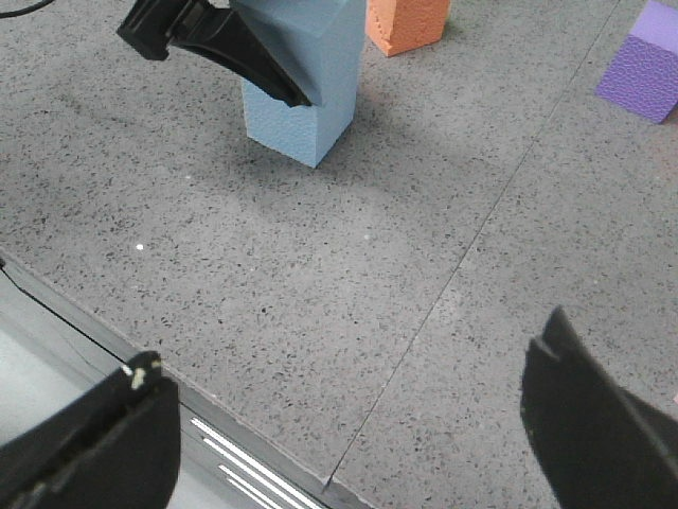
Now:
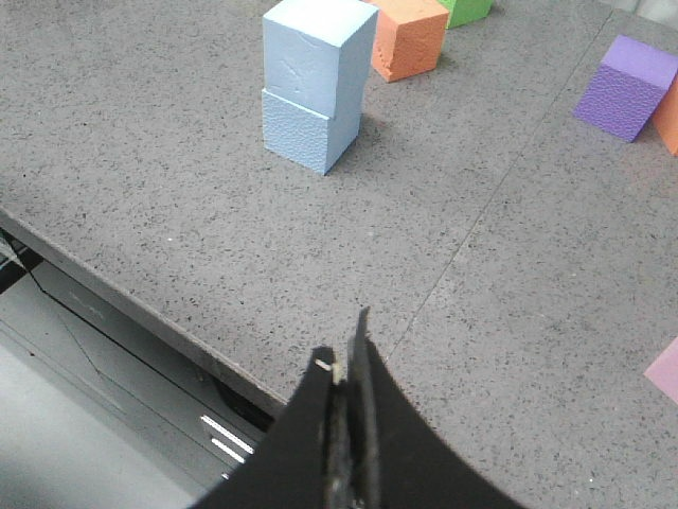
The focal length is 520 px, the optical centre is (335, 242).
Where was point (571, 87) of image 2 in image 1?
[592, 59]
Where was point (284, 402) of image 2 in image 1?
[267, 440]
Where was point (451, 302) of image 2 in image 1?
[457, 317]
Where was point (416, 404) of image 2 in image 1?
[417, 440]
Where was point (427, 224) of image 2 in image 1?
[430, 224]
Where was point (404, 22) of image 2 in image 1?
out of view
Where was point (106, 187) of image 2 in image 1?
[68, 186]
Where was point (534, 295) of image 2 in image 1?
[550, 306]
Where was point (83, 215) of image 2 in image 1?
[42, 220]
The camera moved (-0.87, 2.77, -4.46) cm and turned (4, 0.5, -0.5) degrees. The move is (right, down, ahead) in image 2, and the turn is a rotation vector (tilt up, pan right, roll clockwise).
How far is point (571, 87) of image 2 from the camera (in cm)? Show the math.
Same point in image 1: (592, 59)
Lens distortion: small
Corrected for the turn = (592, 59) rotated by (-4, -0.5, 0.5) degrees = (582, 102)
Shift in y = 102 - 87 = 15 px
Pixels from centre = 102 - 242 = -140 px
Depth = (focal length * move down - pixels from centre * move ahead) / shift = (520 * 2.77 - (-140) * (-4.46)) / 15 = (1440.4 - 624.4) / 15 = 816 / 15 = 54.4 cm
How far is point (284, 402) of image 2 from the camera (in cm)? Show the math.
Same point in image 1: (267, 440)
Lens distortion: small
Corrected for the turn = (267, 440) rotated by (-4, -0.5, 0.5) degrees = (258, 482)
Shift in y = 482 - 402 = 80 px
Pixels from centre = 482 - 242 = 240 px
Depth = (focal length * move down - pixels from centre * move ahead) / shift = (520 * 2.77 - 240 * (-4.46)) / 80 = (1440.4 - (-1070.4)) / 80 = 2510.8 / 80 = 31.4 cm
